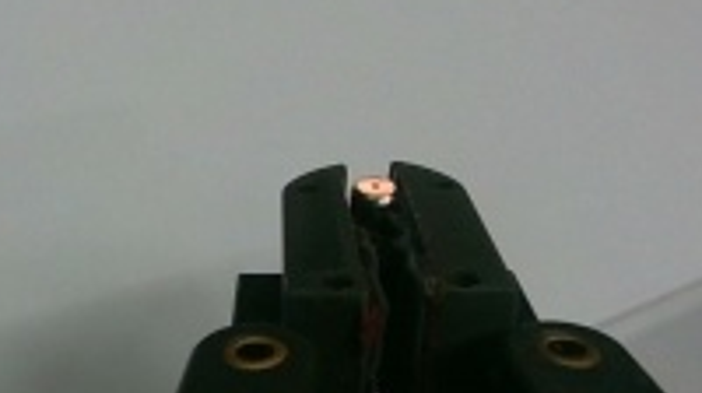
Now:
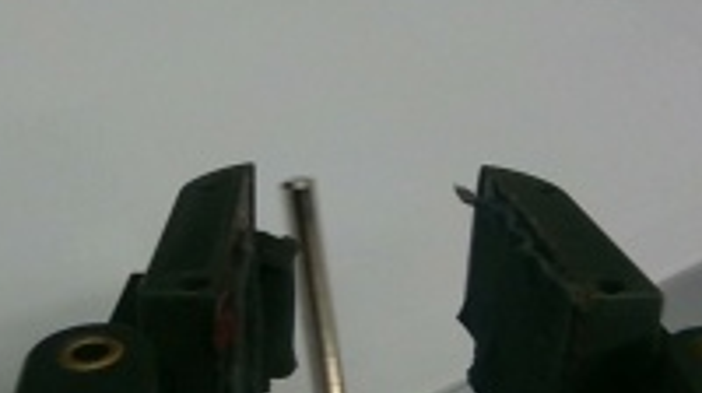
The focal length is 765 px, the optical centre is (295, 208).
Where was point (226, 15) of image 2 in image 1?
out of view
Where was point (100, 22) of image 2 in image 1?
out of view
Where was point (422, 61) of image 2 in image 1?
[460, 10]
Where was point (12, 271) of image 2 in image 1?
out of view
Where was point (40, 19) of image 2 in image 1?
out of view
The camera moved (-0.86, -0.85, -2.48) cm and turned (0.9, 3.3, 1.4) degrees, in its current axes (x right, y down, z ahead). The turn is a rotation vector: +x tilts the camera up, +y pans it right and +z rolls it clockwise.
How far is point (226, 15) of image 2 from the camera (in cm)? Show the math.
In image 1: out of view, so can't triangulate
Depth by eye ≈ 26.6 cm
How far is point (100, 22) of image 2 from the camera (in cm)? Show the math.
In image 1: out of view, so can't triangulate
Depth by eye ≈ 24.5 cm
